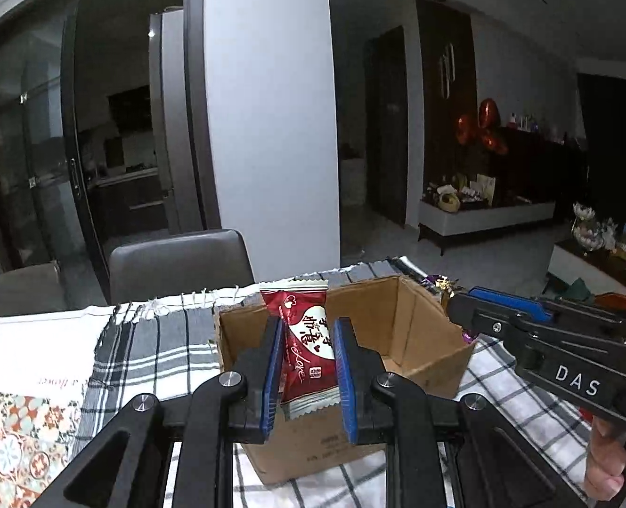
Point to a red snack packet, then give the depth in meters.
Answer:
[307,346], 0.119 meters

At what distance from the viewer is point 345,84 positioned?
3110 millimetres

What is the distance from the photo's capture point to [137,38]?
214.0cm

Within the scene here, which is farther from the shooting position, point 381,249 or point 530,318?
point 381,249

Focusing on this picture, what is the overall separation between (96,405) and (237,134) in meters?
1.166

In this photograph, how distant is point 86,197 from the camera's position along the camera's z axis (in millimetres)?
1149

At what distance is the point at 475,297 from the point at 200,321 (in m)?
0.502

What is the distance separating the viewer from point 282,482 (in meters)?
0.247

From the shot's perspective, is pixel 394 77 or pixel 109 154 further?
pixel 109 154

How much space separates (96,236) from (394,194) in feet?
8.975

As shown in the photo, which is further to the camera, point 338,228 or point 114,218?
point 114,218

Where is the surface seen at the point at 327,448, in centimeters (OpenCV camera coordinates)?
(1.4, 18.3, 22.7)

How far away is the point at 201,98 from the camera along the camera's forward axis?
1.074m

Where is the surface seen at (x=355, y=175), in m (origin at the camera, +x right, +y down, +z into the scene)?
(0.534, -0.972, 3.485)

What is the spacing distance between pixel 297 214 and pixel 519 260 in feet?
6.764

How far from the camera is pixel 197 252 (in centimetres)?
65.6

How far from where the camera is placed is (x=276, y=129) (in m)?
1.225

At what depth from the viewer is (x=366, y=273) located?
66.5 cm

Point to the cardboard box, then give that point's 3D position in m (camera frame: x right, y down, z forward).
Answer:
(411, 337), at (0.130, 0.110, 0.355)

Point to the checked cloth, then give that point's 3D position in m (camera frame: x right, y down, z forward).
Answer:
(147,351), at (-0.296, 0.176, 0.439)
